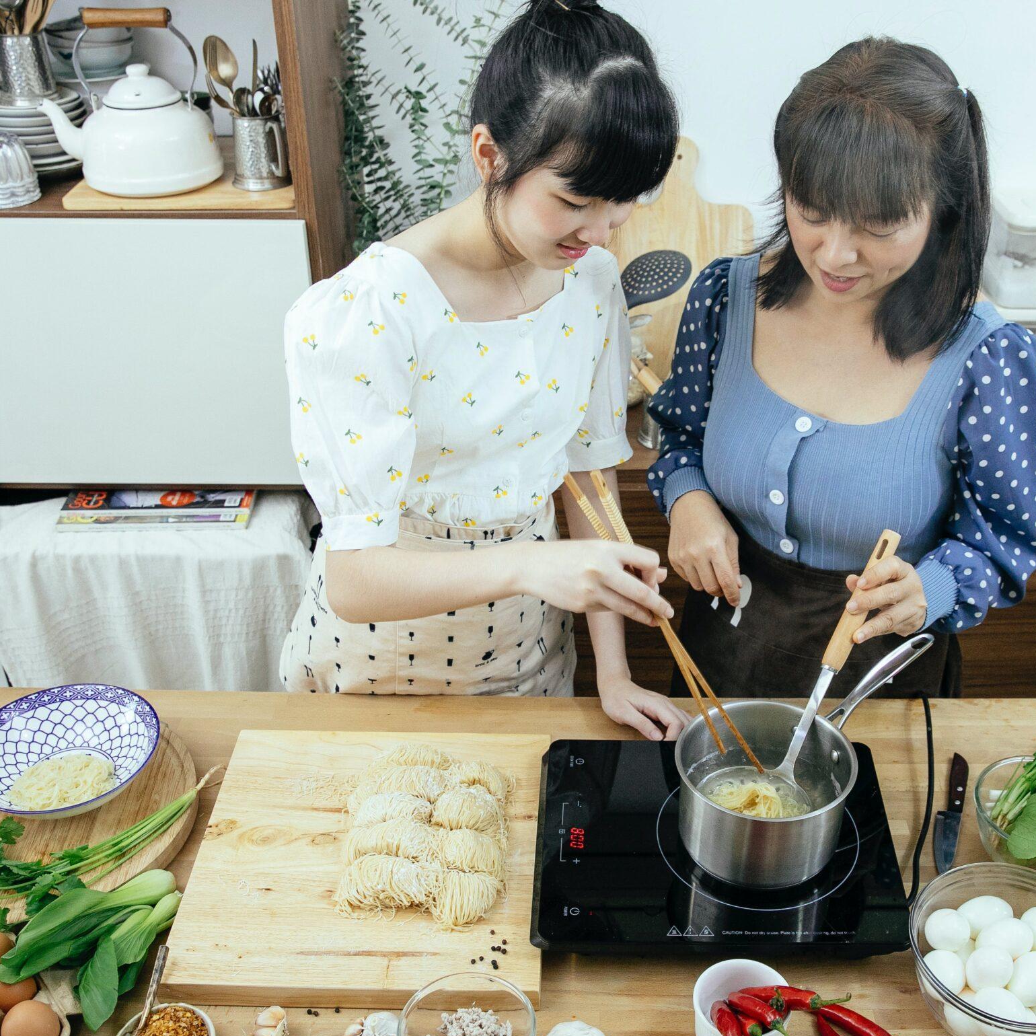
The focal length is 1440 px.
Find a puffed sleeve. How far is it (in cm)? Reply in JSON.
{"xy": [993, 482], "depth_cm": 133.4}
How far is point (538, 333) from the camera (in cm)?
130.3
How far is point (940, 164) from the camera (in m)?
1.207
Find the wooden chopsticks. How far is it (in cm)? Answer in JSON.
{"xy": [662, 625], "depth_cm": 117.8}
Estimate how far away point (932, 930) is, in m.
1.110
